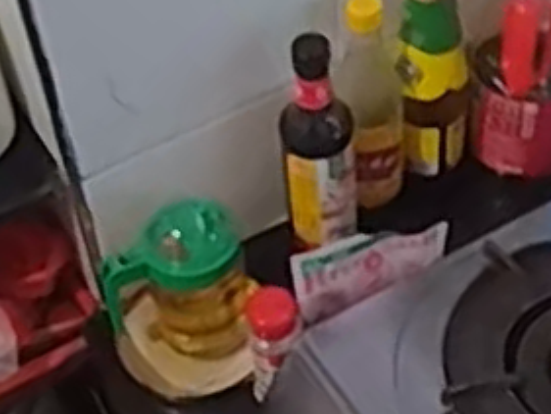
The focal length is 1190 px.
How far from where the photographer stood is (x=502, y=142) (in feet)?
3.703

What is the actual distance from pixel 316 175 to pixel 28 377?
342mm

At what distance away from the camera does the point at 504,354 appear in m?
0.926

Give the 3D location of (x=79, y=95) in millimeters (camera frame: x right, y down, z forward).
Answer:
(-167, -95, 1013)

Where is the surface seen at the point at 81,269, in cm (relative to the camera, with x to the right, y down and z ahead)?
(-18.5, 6.0, 112.8)

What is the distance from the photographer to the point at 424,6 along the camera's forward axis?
103.0cm

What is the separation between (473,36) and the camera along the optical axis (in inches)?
44.22

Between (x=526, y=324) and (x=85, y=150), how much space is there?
39.9 cm

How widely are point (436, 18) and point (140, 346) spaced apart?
15.86 inches

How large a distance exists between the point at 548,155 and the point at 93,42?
0.446 meters

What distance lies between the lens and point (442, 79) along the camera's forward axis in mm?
1069

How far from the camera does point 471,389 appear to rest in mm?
894

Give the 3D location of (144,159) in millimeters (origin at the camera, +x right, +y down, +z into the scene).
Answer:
(-114, -41, 1034)

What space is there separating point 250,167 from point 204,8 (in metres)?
0.147

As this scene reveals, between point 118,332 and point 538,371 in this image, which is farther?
point 118,332

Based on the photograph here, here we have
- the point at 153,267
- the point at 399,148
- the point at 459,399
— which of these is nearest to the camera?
the point at 459,399

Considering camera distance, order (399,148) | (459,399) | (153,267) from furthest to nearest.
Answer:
(399,148), (153,267), (459,399)

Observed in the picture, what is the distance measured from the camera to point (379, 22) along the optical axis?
1026 millimetres

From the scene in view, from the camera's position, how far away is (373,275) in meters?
0.968

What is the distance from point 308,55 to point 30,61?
226mm

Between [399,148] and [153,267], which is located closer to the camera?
[153,267]

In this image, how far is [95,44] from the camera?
1.021m

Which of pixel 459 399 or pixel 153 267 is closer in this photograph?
pixel 459 399
